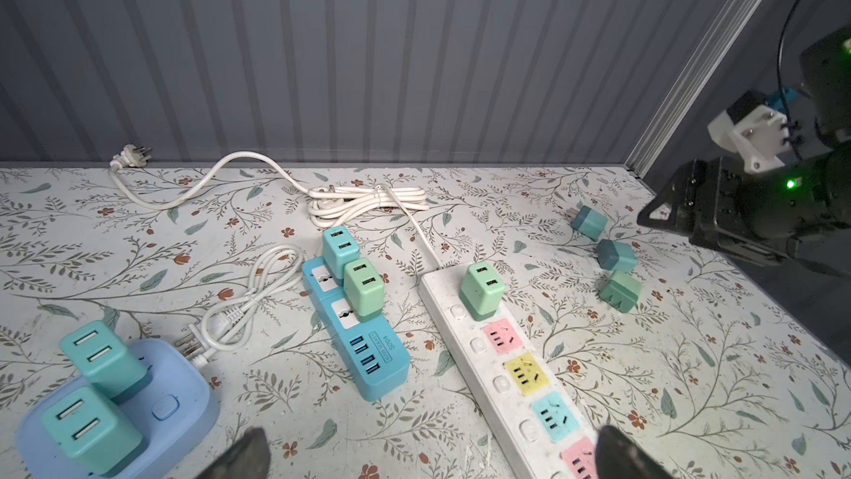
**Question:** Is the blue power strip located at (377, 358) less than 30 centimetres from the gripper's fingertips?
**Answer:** Yes.

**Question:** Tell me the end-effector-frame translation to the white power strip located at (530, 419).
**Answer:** Right 9.1 centimetres, then down 16.5 centimetres, then forward 14.0 centimetres.

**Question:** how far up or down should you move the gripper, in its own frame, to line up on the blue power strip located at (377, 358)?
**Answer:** Down 12.9 centimetres.

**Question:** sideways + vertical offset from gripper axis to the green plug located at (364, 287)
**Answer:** Left 5.9 centimetres, then down 7.0 centimetres.

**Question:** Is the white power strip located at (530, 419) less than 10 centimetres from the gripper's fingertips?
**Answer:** No.

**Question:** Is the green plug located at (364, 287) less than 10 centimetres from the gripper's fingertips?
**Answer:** No.

